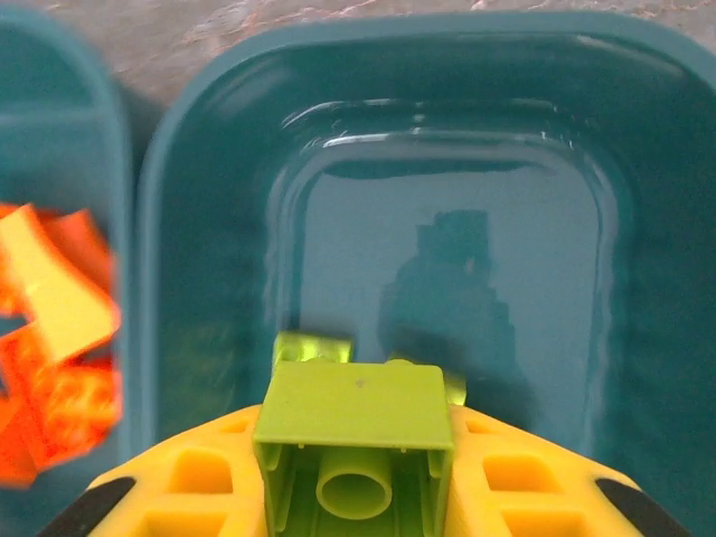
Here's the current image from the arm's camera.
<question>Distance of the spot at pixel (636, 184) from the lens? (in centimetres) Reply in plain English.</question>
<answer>In camera coordinates, the spot at pixel (636, 184) has a depth of 14.7 centimetres.</answer>
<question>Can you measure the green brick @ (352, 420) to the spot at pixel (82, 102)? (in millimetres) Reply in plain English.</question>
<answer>A straight line from the green brick @ (352, 420) to the spot at pixel (82, 102) would be 195 millimetres long.</answer>
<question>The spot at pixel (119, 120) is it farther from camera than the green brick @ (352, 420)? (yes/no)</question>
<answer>yes</answer>
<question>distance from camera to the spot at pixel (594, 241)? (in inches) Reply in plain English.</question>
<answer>The spot at pixel (594, 241) has a depth from the camera of 6.4 inches.</answer>
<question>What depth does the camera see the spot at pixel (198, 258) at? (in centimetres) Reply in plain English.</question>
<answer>The spot at pixel (198, 258) is at a depth of 14.8 centimetres.</answer>
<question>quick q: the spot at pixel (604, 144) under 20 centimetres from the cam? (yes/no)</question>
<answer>yes</answer>
